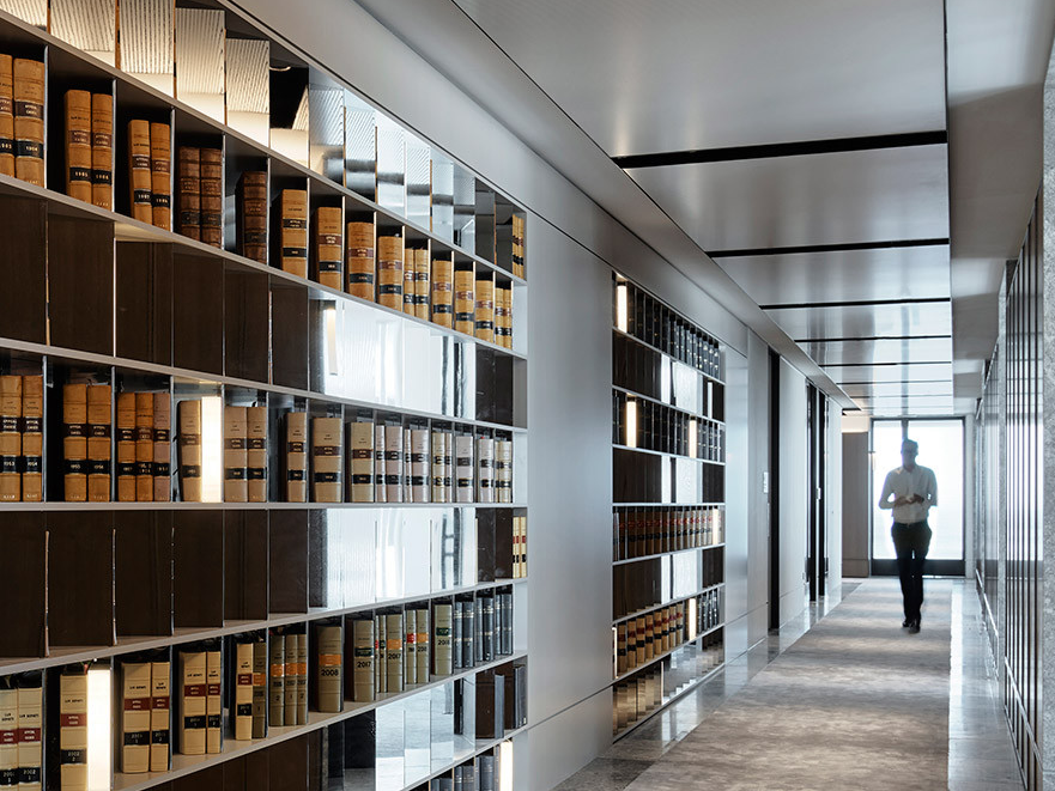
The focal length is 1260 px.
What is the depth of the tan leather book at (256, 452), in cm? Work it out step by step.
Edge pixels: (256, 404), (256, 502)
True size ≈ 28.0 cm
Size in the image = 502 − 404 = 98 px
Depth = focal length × true size ÷ size in the image = 1260 × 28.0 ÷ 98 = 360.0 cm
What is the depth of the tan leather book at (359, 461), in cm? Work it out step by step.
Edge pixels: (361, 419), (361, 503)
True size ≈ 27.8 cm
Size in the image = 503 − 419 = 84 px
Depth = focal length × true size ÷ size in the image = 1260 × 27.8 ÷ 84 = 417.0 cm
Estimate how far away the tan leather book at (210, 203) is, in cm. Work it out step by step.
Edge pixels: (211, 147), (211, 245)
True size ≈ 25.9 cm
Size in the image = 245 − 147 = 98 px
Depth = focal length × true size ÷ size in the image = 1260 × 25.9 ÷ 98 = 333.0 cm
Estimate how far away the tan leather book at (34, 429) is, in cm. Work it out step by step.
Edge pixels: (33, 373), (32, 502)
True size ≈ 27.5 cm
Size in the image = √((33 − 32)² + (502 − 373)²) = 129 px
Depth = focal length × true size ÷ size in the image = 1260 × 27.5 ÷ 129 = 268.6 cm
